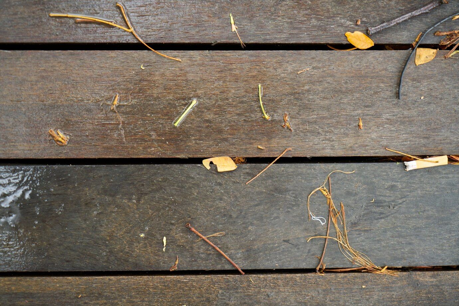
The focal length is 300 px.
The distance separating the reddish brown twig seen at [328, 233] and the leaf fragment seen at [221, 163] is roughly 129 mm.
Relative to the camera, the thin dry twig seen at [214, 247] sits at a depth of 303 mm.
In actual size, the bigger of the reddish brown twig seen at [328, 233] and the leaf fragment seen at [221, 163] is the reddish brown twig.
